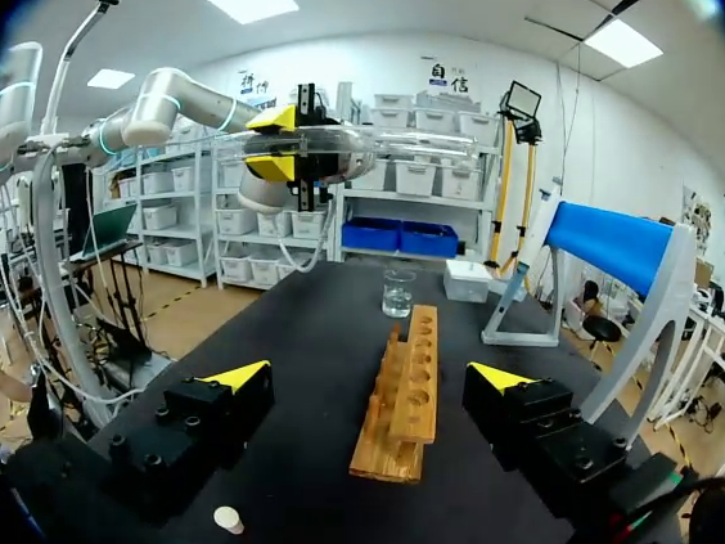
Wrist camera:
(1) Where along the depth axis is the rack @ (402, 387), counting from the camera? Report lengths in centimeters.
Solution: 22.7
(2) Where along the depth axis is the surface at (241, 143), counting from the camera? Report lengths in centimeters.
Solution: 17.5
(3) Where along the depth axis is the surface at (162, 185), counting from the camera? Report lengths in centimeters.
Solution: 235.5
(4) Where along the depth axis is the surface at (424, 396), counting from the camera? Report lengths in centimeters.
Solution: 21.8
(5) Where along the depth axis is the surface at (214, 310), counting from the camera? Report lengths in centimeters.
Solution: 200.6
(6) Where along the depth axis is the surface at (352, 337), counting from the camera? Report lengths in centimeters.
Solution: 45.9
